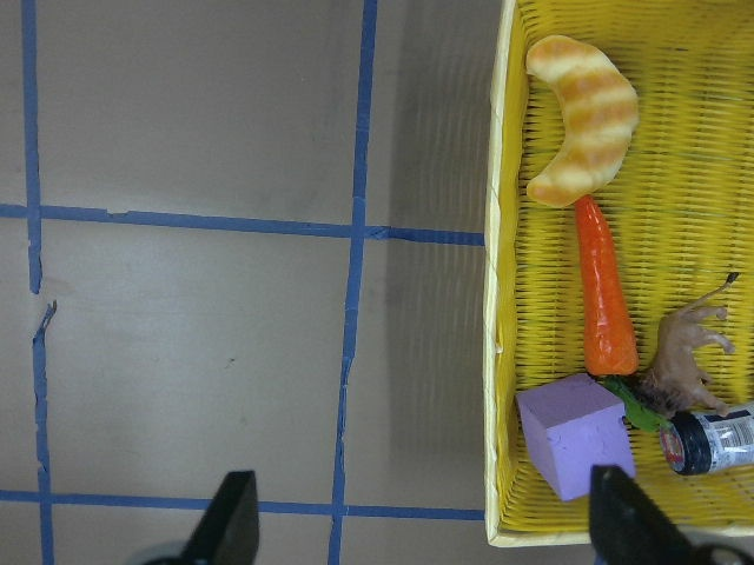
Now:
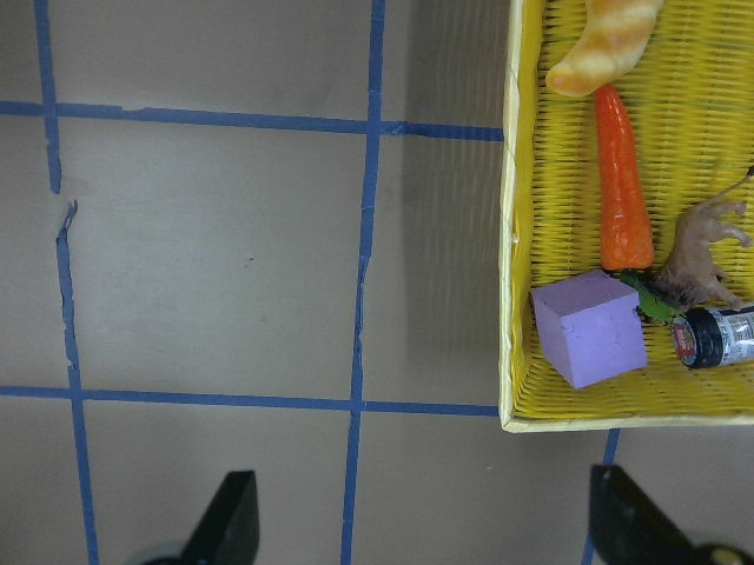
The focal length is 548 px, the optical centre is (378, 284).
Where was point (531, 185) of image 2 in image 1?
[514, 289]
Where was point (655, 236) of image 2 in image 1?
[639, 338]
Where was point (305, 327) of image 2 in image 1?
[286, 429]
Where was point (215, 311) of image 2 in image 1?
[193, 412]
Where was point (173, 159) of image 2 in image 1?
[156, 261]
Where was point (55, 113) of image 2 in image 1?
[39, 215]
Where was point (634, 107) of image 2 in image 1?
[613, 215]
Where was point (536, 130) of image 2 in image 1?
[518, 236]
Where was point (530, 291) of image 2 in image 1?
[515, 394]
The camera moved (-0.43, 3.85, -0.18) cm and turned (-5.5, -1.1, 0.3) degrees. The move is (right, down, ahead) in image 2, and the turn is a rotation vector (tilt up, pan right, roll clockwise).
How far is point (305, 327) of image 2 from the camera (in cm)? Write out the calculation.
Match in image 1: (286, 429)
Lens distortion: small
Without the rotation = (286, 429) rotated by (5.5, 1.1, -0.3) degrees = (299, 374)
Parallax in y = 374 - 327 = 47 px
Pixels from centre = 374 - 284 = 90 px
Depth = (focal length × move down - pixels from centre × move ahead) / parallax = (548 × 3.85 - 90 × (-0.18)) / 47 = (2109.8 - (-16.2)) / 47 = 2126 / 47 = 45.2 cm
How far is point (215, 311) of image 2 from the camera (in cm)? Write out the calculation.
Match in image 1: (193, 412)
Lens distortion: small
Without the rotation = (193, 412) rotated by (5.5, 1.1, -0.3) degrees = (208, 358)
Parallax in y = 358 - 311 = 47 px
Pixels from centre = 358 - 284 = 74 px
Depth = (focal length × move down - pixels from centre × move ahead) / parallax = (548 × 3.85 - 74 × (-0.18)) / 47 = (2109.8 - (-13.32)) / 47 = 2123.12 / 47 = 45.2 cm
